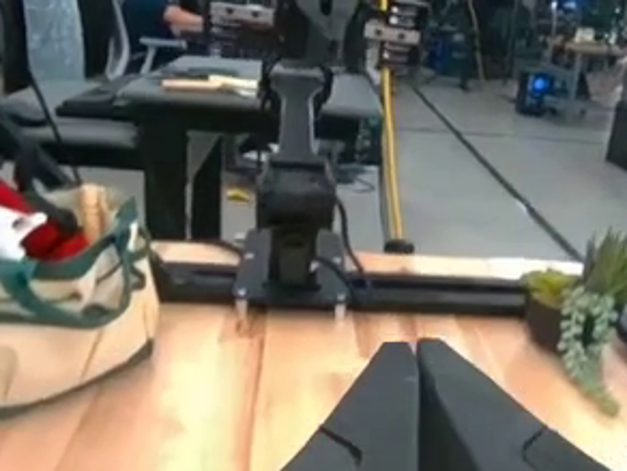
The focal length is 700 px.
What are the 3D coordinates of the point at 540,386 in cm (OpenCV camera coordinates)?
(21.6, 14.3, 64.8)

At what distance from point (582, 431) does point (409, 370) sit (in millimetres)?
560

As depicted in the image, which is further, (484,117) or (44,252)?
(484,117)

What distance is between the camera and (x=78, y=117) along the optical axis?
1329 millimetres

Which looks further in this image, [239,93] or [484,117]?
[484,117]

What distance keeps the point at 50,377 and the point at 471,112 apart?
260.94 inches

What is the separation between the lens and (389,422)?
75 mm

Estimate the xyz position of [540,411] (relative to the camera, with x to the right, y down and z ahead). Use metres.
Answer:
(0.202, 0.156, 0.605)

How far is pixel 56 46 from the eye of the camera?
5.254 m

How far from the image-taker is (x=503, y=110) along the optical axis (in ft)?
22.494

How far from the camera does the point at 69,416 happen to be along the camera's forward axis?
22.41 inches

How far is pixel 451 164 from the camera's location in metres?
5.021

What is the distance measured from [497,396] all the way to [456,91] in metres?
7.273

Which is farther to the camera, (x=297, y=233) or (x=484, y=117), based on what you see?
(x=484, y=117)

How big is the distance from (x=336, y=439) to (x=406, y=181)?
4537 millimetres

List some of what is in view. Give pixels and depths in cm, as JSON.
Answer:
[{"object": "bag", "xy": [33, 300], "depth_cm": 50.8}, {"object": "plant", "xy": [591, 300], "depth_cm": 66.8}]

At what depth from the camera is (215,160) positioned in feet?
5.034

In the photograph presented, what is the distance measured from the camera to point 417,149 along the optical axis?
5369mm
